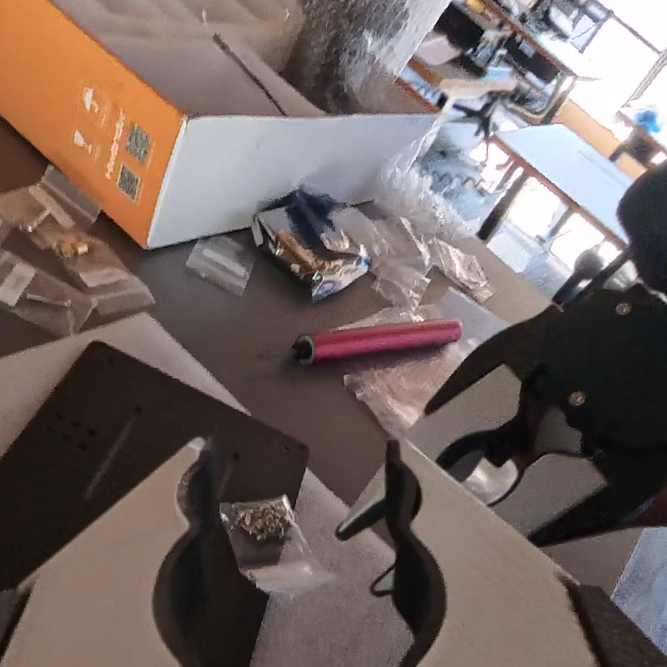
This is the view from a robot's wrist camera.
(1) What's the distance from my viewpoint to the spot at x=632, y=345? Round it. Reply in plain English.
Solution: It's roughly 0.28m from the lens.
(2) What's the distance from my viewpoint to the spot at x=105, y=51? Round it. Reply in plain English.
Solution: It's roughly 0.42m from the lens.
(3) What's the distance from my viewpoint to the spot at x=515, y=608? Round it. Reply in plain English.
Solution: It's roughly 0.08m from the lens.
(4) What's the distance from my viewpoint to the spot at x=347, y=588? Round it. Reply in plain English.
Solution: It's roughly 0.31m from the lens.
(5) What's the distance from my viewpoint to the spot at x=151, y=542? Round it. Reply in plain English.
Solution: It's roughly 0.10m from the lens.
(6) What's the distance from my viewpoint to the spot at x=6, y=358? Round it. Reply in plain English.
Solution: It's roughly 0.33m from the lens.
